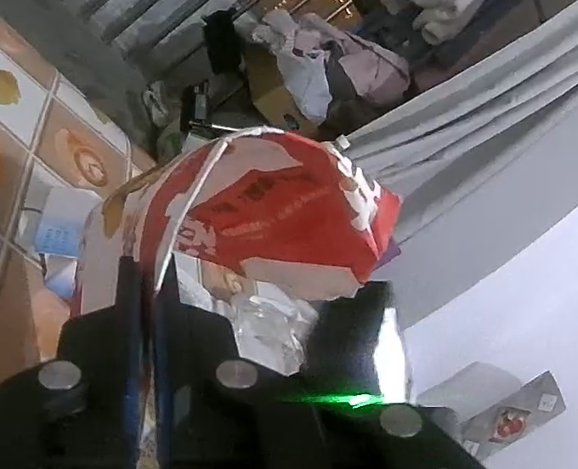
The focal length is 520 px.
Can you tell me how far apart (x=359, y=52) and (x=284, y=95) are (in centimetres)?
41.6

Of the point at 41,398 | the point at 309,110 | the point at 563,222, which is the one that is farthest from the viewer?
the point at 309,110

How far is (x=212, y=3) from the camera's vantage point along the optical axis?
6.774 feet

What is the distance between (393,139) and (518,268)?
1.712ft

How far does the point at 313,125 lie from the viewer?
1.633 metres

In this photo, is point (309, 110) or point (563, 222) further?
point (309, 110)

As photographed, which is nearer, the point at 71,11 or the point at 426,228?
the point at 426,228

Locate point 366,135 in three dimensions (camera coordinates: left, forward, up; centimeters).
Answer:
(-23.3, 152.2, 27.8)

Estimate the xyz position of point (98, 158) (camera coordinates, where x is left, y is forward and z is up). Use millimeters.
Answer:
(144, 380, 57)

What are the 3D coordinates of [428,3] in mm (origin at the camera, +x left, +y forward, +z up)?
(-592, 1891, 855)

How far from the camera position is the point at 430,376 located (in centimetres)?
172.8

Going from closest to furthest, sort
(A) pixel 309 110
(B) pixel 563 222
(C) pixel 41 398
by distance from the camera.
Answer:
(C) pixel 41 398, (B) pixel 563 222, (A) pixel 309 110

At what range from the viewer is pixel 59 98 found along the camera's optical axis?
1.231 ft

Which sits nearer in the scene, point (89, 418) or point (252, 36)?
point (89, 418)

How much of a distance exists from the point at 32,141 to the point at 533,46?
146.7cm

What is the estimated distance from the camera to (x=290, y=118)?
5.182 ft

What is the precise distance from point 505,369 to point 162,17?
6.310 ft

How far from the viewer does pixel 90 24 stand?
75.54 inches

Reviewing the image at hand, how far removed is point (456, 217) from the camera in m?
1.532

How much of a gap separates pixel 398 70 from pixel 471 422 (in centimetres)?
116.9

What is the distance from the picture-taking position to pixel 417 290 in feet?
4.893

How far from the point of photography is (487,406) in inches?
66.74

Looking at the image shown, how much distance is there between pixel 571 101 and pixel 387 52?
69.1cm
